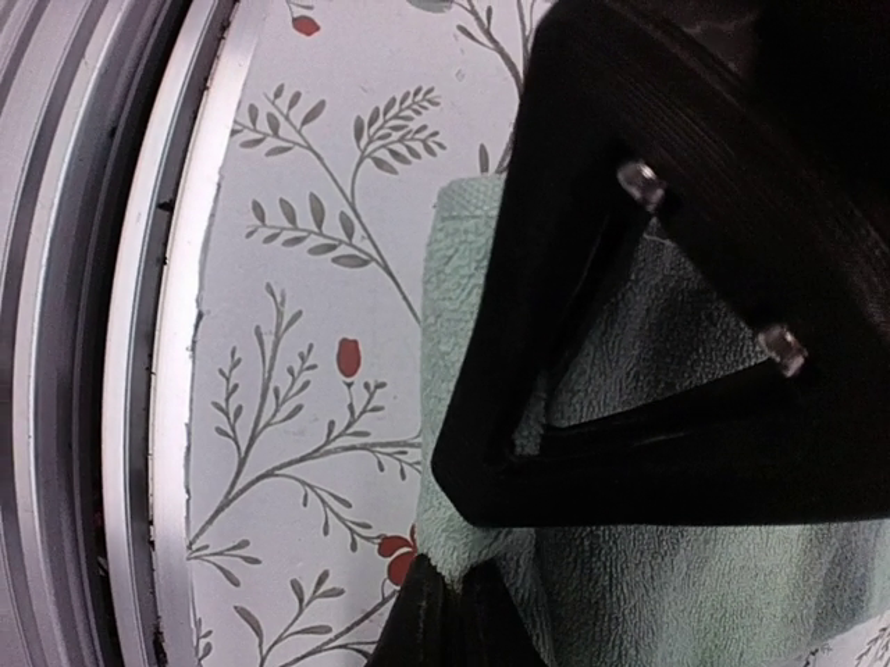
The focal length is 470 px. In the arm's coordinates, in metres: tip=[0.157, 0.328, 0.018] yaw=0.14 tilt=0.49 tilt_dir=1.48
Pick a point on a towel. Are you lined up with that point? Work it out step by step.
Towel: pixel (607, 596)
Spot straight below the gripper: (453, 572)
Offset right in the picture ≈ 0.039 m
Offset up in the picture ≈ -0.015 m
Picture right, in the arm's axes = (cos(yaw), sin(yaw)) = (cos(0.14), sin(0.14)) = (0.990, 0.140)
Picture up, in the arm's axes = (-sin(yaw), cos(yaw)) = (-0.140, 0.990)
Move = offset right × picture right + offset up × picture up = 0.039 × (0.990, 0.140) + (-0.015) × (-0.140, 0.990) = (0.041, -0.009) m
Target = tip + move = (0.157, 0.328) + (0.041, -0.009) = (0.198, 0.319) m
Length of the move = √(0.041² + (-0.009)²) = 0.042 m
Lined up (within 0.02 m)? 0.042 ≥ 0.02, so no
